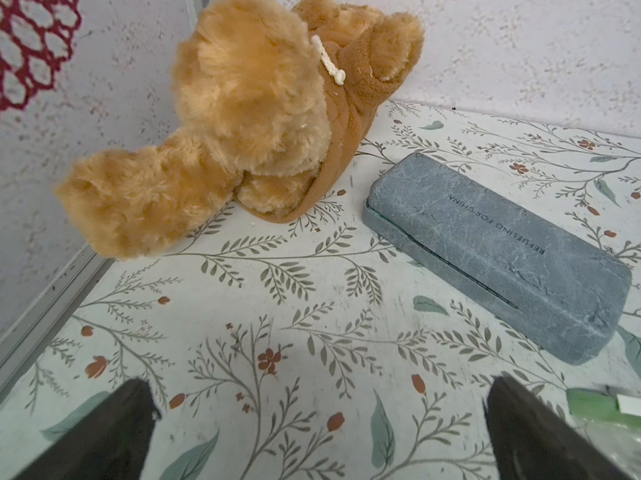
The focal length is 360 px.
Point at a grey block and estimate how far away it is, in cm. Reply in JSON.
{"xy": [548, 283], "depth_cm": 20.7}
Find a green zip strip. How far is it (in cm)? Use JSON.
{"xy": [595, 406], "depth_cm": 19.0}
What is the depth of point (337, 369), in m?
0.20
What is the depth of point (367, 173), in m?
0.33
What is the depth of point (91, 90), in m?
0.30
